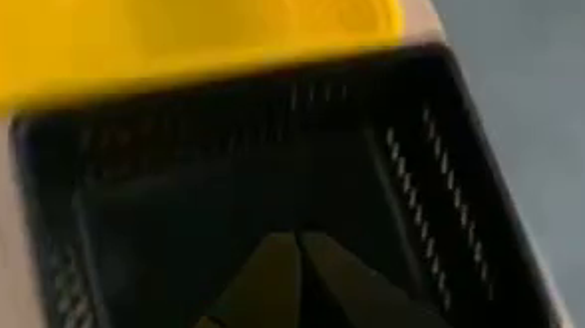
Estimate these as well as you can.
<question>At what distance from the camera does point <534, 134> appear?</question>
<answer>It's roughly 1.42 metres from the lens.</answer>
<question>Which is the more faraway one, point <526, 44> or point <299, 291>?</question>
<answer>I think point <526, 44>.</answer>
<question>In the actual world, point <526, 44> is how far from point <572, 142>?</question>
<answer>It comes to 0.24 metres.</answer>
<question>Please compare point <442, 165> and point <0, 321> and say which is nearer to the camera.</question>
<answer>Point <442, 165>, I think.</answer>
